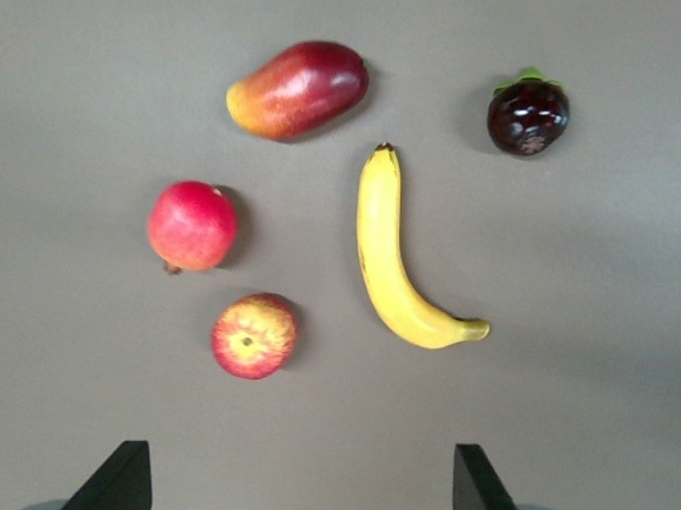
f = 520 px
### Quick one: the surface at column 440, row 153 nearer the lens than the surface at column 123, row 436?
Yes

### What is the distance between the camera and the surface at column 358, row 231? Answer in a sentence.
From the lens, the surface at column 358, row 231 is about 448 mm away.

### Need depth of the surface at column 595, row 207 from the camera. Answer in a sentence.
The distance between the lens and the surface at column 595, row 207 is 447 mm.

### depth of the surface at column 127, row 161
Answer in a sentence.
In this image, the depth of the surface at column 127, row 161 is roughly 503 mm.

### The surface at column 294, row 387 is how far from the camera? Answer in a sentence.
The surface at column 294, row 387 sits 512 mm from the camera.

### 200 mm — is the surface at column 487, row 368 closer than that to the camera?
No

